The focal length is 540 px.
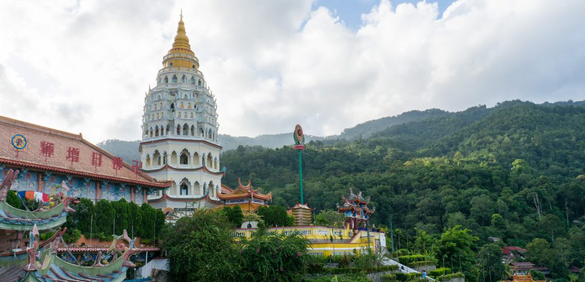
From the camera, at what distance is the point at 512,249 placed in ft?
209

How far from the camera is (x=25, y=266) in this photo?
14.0 meters

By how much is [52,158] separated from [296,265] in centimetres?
1368

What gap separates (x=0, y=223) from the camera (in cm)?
1482

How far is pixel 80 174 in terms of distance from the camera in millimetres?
27250

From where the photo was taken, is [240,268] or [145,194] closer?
[240,268]

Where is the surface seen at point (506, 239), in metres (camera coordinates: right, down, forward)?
(27.17, 12.51, 68.19)

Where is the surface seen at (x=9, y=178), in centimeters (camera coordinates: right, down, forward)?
(-767, 101, 1455)

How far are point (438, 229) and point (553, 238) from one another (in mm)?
14245

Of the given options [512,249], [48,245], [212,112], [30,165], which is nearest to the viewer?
[48,245]

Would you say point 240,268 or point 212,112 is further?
point 212,112

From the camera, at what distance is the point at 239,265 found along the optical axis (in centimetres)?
2509

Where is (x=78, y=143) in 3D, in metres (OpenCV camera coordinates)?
(-12.70, 0.15, 31.88)

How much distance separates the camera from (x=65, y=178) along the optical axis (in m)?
27.1

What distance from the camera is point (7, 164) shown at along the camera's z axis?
78.9 feet

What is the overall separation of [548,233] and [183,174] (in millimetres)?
51149

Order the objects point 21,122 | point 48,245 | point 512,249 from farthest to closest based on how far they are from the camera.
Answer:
point 512,249 > point 21,122 > point 48,245

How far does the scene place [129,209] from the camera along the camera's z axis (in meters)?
28.3

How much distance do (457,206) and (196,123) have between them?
4424 centimetres

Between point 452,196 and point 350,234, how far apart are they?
47.1 meters

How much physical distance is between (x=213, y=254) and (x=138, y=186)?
8792mm

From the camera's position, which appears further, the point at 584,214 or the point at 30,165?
the point at 584,214

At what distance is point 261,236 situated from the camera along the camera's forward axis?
26984 mm
